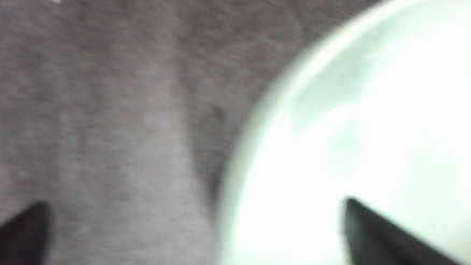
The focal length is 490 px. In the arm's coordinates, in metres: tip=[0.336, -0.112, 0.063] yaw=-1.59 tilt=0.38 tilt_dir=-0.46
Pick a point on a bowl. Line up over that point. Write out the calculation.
Bowl: at (404, 149)
Spot straight below the gripper: (201, 212)
Offset right in the picture ≈ 0.080 m
Offset up in the picture ≈ 0.009 m
Picture right, in the arm's axes = (cos(yaw), sin(yaw)) = (cos(-1.59), sin(-1.59)) = (-0.019, -1.000)
Picture up, in the arm's axes = (-sin(yaw), cos(yaw)) = (1.000, -0.019)
Move = offset right × picture right + offset up × picture up = 0.080 × (-0.019, -1.000) + 0.009 × (1.000, -0.019) = (0.007, -0.080) m
New position = tip + move = (0.336, -0.112) + (0.007, -0.080) = (0.343, -0.192) m
Length of the move = √(0.007² + (-0.080)²) = 0.080 m
Already lined up (within 0.02 m)? 0.080 ≥ 0.02, so no
